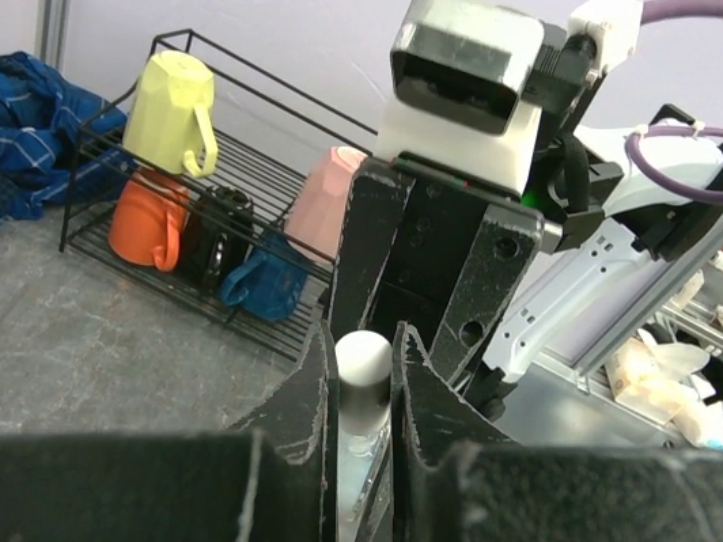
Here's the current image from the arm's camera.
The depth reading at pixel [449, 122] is 0.19 metres.
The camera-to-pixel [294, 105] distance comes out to 0.82 metres.
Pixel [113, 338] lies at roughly 0.57 metres from the camera.
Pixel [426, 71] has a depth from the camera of 0.16 metres.
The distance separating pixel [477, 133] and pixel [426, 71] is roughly 0.04 metres.
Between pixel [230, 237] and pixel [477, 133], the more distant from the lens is pixel [230, 237].
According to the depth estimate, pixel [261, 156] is 0.87 metres from the camera.
